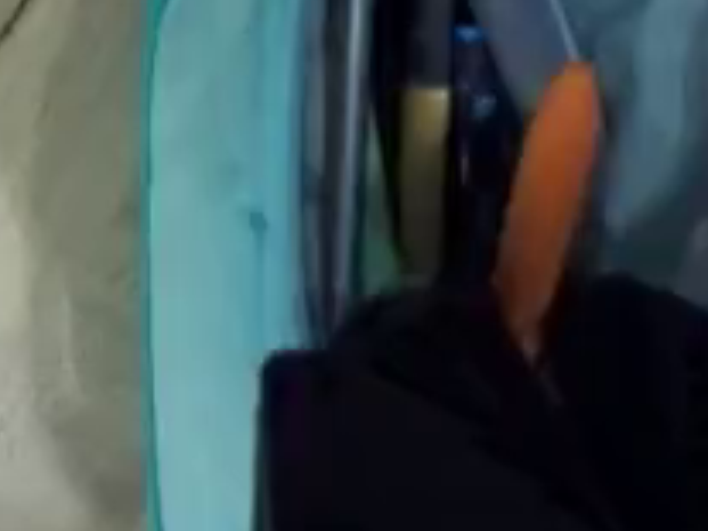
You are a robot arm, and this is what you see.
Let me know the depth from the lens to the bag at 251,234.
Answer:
8.6 inches
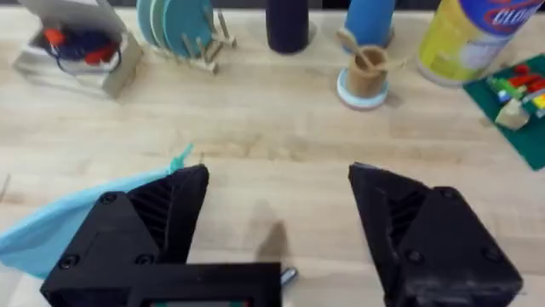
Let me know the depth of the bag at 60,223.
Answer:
14.1 inches
